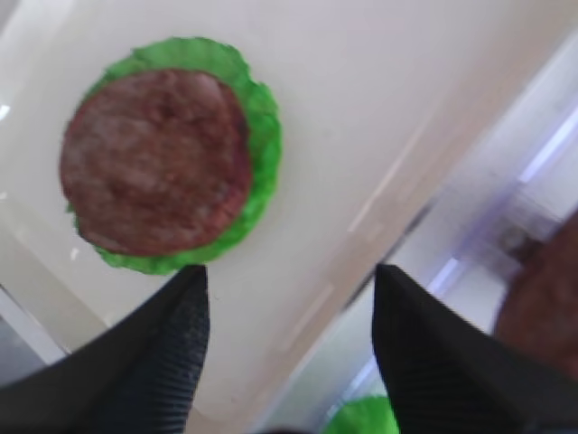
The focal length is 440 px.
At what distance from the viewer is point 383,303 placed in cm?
10.9

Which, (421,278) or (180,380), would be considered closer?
(180,380)

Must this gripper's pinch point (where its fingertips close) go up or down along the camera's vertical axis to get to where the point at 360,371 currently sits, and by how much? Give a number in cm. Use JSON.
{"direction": "down", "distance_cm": 5.6}

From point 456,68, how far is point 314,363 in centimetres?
15.5

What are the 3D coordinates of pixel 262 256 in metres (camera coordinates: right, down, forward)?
(-0.015, 0.027, 0.225)

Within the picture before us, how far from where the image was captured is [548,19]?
0.631ft

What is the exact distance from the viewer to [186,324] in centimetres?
9.9

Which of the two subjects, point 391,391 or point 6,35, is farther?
point 6,35

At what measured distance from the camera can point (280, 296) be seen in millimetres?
222

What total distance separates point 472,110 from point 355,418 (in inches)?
5.87

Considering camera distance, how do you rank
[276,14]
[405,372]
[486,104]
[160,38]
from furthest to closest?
[160,38] → [276,14] → [486,104] → [405,372]

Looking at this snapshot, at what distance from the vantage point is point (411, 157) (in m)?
0.21

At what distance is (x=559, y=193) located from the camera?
0.628ft

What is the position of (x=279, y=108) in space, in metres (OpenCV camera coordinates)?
(-0.006, -0.048, 0.225)

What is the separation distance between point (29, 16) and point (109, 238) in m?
0.15

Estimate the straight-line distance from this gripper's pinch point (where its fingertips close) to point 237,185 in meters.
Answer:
0.09

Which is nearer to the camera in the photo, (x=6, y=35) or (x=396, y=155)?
(x=396, y=155)

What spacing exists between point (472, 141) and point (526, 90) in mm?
31

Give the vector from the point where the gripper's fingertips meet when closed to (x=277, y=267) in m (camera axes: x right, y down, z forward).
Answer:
(-0.007, 0.007, 0.101)

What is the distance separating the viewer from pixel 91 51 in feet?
0.87

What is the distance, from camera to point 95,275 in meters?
0.25

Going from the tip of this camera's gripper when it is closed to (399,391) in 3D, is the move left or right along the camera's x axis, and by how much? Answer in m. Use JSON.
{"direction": "right", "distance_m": 0.025}

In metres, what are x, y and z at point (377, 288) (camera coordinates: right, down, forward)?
(0.022, 0.022, 0.114)

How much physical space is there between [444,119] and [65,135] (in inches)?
7.40

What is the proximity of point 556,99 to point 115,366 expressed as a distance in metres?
0.20

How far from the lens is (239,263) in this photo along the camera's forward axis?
0.749 ft

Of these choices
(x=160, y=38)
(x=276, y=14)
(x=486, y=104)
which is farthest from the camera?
(x=160, y=38)
